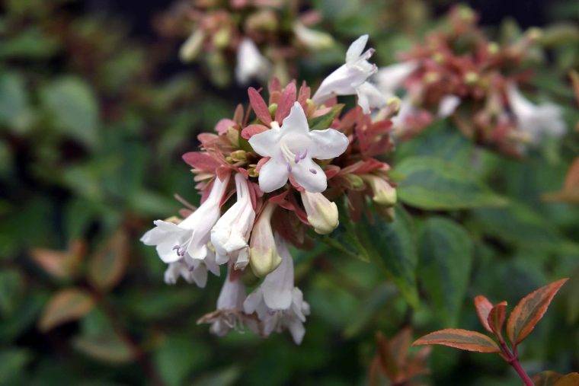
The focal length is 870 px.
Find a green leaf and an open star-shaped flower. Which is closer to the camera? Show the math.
Green leaf: at (441, 186), depth ~ 22.0 cm
Open star-shaped flower: at (296, 152), depth ~ 17.1 cm
Compare the depths: 17.1 < 22.0
Answer: open star-shaped flower
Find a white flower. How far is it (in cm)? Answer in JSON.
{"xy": [279, 300], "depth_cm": 17.7}
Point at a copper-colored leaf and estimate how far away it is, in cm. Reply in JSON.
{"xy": [460, 340], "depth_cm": 16.5}
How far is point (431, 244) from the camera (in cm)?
22.7
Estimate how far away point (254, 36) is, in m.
0.284
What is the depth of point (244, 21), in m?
0.286
